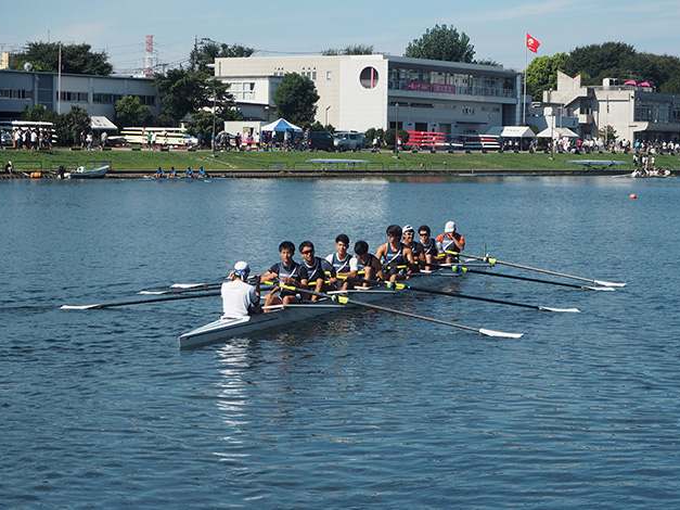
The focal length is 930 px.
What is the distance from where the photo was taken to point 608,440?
578 inches

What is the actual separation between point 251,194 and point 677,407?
54938 millimetres

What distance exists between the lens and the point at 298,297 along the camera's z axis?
2281cm

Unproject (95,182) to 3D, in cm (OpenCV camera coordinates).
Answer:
(-1950, -576, 7485)

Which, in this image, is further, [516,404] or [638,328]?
[638,328]

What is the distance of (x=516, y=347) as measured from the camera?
69.7 feet

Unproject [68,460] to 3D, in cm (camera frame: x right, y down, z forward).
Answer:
(-396, 300, 1369)

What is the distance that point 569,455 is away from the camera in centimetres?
1396

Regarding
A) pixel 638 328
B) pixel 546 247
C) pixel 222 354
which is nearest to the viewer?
pixel 222 354

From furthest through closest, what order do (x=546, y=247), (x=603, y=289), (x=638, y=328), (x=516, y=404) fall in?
1. (x=546, y=247)
2. (x=603, y=289)
3. (x=638, y=328)
4. (x=516, y=404)

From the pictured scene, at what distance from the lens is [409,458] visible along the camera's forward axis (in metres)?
13.8

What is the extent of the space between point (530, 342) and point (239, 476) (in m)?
10.6

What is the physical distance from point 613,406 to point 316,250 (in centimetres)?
2424

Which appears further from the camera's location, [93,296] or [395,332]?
[93,296]

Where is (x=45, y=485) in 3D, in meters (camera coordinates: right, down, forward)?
(-4.03, 3.15, 12.80)

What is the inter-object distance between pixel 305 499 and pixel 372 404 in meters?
4.47

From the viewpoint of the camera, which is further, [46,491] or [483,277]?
[483,277]

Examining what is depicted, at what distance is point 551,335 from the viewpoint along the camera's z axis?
74.0 ft

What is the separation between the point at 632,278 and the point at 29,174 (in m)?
55.4

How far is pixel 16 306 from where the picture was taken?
25.4m

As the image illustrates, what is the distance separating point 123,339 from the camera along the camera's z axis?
845 inches

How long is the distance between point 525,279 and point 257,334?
11017 millimetres

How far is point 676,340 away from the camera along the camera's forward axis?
21.9 metres
